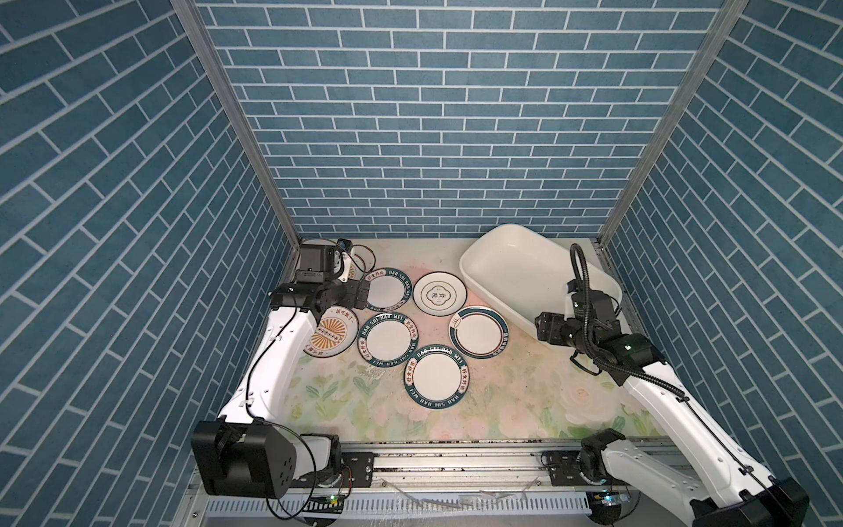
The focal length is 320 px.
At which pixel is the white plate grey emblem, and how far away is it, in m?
(438, 293), 1.074 m
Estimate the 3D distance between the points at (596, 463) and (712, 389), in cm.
38.2
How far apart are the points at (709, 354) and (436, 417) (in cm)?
69.1
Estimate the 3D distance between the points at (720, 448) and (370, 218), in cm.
108.1
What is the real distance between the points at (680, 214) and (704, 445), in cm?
67.6
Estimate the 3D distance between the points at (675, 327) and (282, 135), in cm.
125.7
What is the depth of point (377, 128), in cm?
94.0
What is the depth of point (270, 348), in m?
0.47
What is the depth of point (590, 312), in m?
0.57
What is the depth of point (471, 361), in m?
0.92
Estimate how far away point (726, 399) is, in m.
0.74
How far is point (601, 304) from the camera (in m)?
0.57
